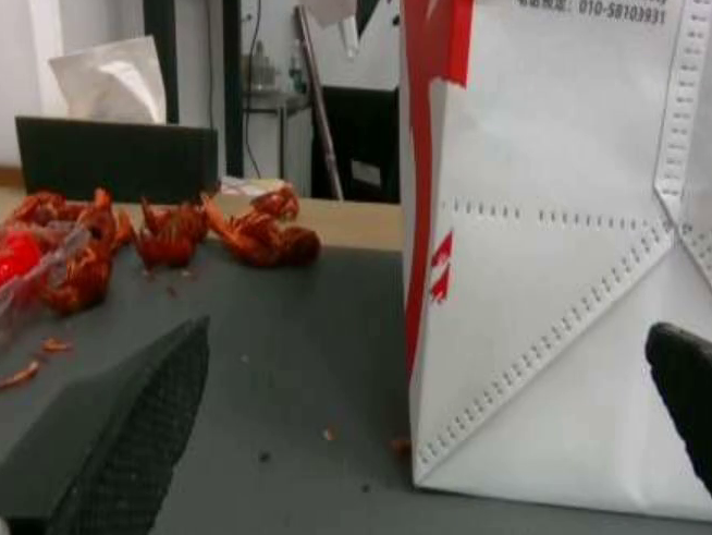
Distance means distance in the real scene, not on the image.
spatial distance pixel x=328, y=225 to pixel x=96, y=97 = 33.0cm.
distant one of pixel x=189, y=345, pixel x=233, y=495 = Pixel x=233, y=495.
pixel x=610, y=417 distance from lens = 21.8cm.
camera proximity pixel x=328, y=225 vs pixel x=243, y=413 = Pixel x=243, y=413.
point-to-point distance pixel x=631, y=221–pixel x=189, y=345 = 17.5cm.
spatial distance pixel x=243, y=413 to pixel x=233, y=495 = 5.8cm.
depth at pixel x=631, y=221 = 20.5cm.
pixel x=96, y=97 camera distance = 71.5cm.
